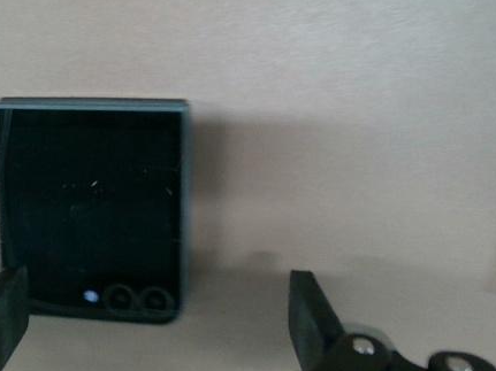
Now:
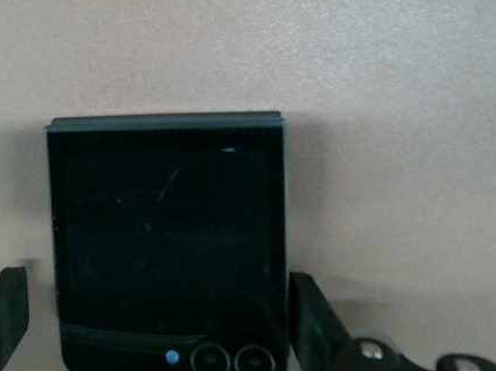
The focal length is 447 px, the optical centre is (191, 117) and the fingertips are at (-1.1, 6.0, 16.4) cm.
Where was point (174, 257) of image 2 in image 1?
[92, 215]
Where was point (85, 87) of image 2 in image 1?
[32, 72]
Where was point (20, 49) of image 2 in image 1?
out of view
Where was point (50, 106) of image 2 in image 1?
[1, 86]
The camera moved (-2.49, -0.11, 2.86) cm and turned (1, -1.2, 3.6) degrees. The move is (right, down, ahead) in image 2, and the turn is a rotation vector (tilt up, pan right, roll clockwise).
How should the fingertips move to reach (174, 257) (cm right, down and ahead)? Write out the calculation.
In image 1: (92, 215)
Lens distortion: small
With the camera's turn undone = (92, 215) rotated by (-1, 1.2, -3.6) degrees = (108, 229)
Shift in x = 108 - 174 = -66 px
Pixels from centre = 108 - 191 = -83 px
Depth = (focal length * move right - pixels from centre * move ahead) / shift = (447 * (-2.49) - (-83) * 2.86) / (-66) = (-1113.03 - (-237.38)) / (-66) = -875.65 / (-66) = 13.3 cm
Right of the camera = (x - centre x) * depth / focal length = (174 - 191) * 13.3 / 447 = -0.5 cm
Down from the camera = (y - centre y) * depth / focal length = (257 - 117) * 13.3 / 447 = 4.2 cm
From the fingertips = (right, down, depth) - fingertips = (-0.5, 4.2, 13.3) - (-1.1, 6.0, 16.4) = (0.6, -1.8, -3.1) cm
If I closed now, would that point be between the fingertips? no
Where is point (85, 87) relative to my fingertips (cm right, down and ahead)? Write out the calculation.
In image 1: (32, 72)
Lens distortion: small
With the camera's turn undone = (32, 72) rotated by (-1, 1.2, -3.6) degrees = (40, 90)
Shift in x = 40 - 85 = -45 px
Pixels from centre = 40 - 191 = -151 px
Depth = (focal length * move right - pixels from centre * move ahead) / shift = (447 * (-2.49) - (-151) * 2.86) / (-45) = (-1113.03 - (-431.86)) / (-45) = -681.17 / (-45) = 15.1 cm
Right of the camera = (x - centre x) * depth / focal length = (85 - 191) * 15.1 / 447 = -3.6 cm
Down from the camera = (y - centre y) * depth / focal length = (87 - 117) * 15.1 / 447 = -1.0 cm
From the fingertips = (right, down, depth) - fingertips = (-3.6, -1.0, 15.1) - (-1.1, 6.0, 16.4) = (-2.5, -7.0, -1.3) cm
If I closed now, would that point be between the fingertips? no
